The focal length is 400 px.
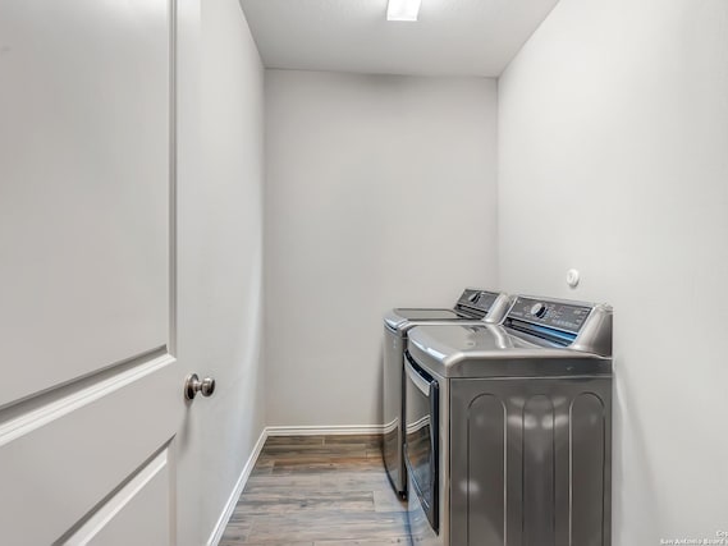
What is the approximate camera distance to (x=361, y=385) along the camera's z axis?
2.75m

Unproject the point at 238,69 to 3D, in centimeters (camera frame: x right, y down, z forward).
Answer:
(-64, -103, 202)

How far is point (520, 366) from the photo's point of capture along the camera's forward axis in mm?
1348

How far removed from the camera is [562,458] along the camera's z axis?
4.46 feet

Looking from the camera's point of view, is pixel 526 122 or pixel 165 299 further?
pixel 526 122

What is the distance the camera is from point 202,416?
4.96 ft

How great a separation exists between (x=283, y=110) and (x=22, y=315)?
2539mm

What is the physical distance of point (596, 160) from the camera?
157cm

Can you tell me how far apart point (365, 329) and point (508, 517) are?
1.56m

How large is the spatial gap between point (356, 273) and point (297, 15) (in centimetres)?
152

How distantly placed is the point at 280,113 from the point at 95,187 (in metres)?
2.36

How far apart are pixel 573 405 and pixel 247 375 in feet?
5.28

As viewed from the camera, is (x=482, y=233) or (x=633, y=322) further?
(x=482, y=233)

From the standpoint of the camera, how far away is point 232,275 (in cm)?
192

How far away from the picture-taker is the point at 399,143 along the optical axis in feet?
9.02

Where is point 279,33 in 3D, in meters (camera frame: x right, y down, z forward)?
(-0.48, -1.35, 2.24)

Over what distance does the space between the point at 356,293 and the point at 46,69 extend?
7.66 ft

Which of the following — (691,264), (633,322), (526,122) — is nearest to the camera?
(691,264)

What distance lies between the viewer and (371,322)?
2753mm

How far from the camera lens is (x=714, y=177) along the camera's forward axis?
1.05 meters

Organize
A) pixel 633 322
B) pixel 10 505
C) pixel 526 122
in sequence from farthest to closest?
pixel 526 122 → pixel 633 322 → pixel 10 505

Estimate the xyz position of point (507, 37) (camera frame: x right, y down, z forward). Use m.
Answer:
(0.81, -1.34, 2.28)

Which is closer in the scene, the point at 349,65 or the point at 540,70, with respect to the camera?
the point at 540,70
